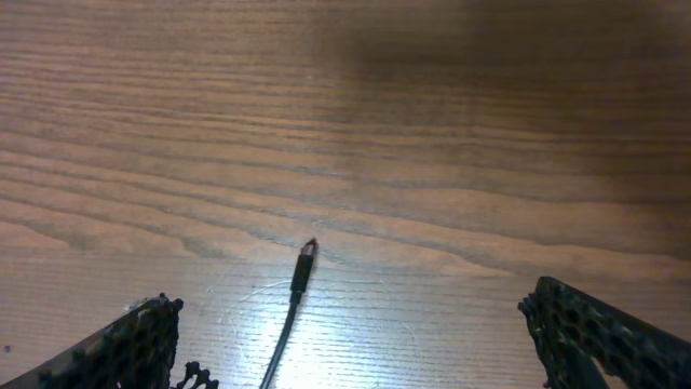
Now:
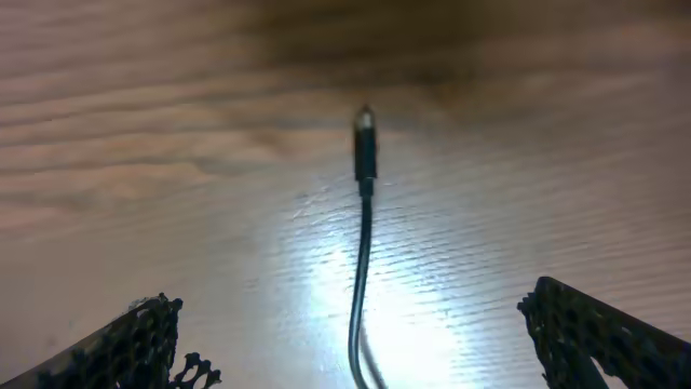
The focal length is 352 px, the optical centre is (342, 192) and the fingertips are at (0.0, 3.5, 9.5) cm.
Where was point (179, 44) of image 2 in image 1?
[199, 158]
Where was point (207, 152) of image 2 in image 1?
[195, 235]
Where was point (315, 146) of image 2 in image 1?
[274, 254]
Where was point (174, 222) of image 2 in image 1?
[152, 278]
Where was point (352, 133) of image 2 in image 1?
[298, 254]
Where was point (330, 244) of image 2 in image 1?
[263, 328]
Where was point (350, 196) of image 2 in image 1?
[286, 296]
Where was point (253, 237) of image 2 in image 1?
[207, 306]
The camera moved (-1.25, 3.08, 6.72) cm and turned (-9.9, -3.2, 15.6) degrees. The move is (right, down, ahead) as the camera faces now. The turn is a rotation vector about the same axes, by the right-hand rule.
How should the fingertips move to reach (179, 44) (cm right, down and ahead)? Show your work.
Match in image 1: (199, 158)
Lens distortion: small
With the camera's turn undone = (199, 158) rotated by (9.9, 3.2, -15.6) degrees = (206, 135)
Disparity in y = 135 - 44 = 91 px
Pixels from centre = 135 - 192 = -57 px
Depth = (focal length * move down - pixels from centre * move ahead) / disparity = (352 * 3.08 - (-57) * 6.72) / 91 = (1084.16 - (-383.04)) / 91 = 1467.2 / 91 = 16.1 cm
Right of the camera = (x - centre x) * depth / focal length = (179 - 342) * 16.1 / 352 = -7.5 cm
Down from the camera = (y - centre y) * depth / focal length = (44 - 192) * 16.1 / 352 = -6.8 cm
Offset = (right, down, depth) - fingertips = (-7.5, -6.8, 16.1) - (0.0, 3.5, 9.5) = (-7.5, -10.3, 6.6) cm
Between the fingers? no
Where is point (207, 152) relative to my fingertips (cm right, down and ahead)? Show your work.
Match in image 1: (195, 235)
Lens distortion: small
With the camera's turn undone = (195, 235) rotated by (9.9, 3.2, -15.6) degrees = (228, 208)
Disparity in y = 208 - 152 = 56 px
Pixels from centre = 208 - 192 = 16 px
Depth = (focal length * move down - pixels from centre * move ahead) / disparity = (352 * 3.08 - 16 * 6.72) / 56 = (1084.16 - 107.52) / 56 = 976.64 / 56 = 17.4 cm
Right of the camera = (x - centre x) * depth / focal length = (207 - 342) * 17.4 / 352 = -6.7 cm
Down from the camera = (y - centre y) * depth / focal length = (152 - 192) * 17.4 / 352 = -2.0 cm
Offset = (right, down, depth) - fingertips = (-6.7, -2.0, 17.4) - (0.0, 3.5, 9.5) = (-6.7, -5.5, 7.9) cm
Between the fingers? no
